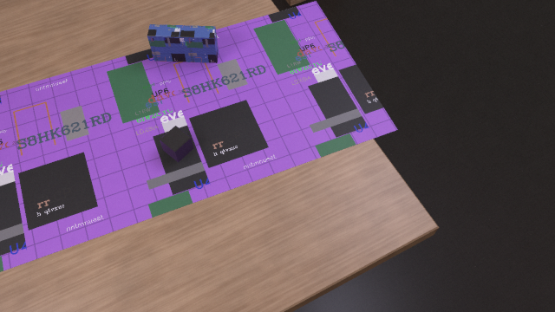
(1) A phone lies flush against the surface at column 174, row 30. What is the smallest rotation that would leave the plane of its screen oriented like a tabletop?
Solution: 0 degrees.
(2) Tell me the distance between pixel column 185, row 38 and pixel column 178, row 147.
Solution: 17.0 cm.
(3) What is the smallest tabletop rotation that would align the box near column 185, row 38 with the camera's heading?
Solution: 90 degrees.
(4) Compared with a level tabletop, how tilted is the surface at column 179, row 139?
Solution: 1 degree.
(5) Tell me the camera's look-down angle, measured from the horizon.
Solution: 60 degrees.
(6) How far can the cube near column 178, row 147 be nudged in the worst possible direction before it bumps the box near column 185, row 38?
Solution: 13.3 cm.
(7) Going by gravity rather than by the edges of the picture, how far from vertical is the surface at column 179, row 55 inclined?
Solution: 0 degrees.
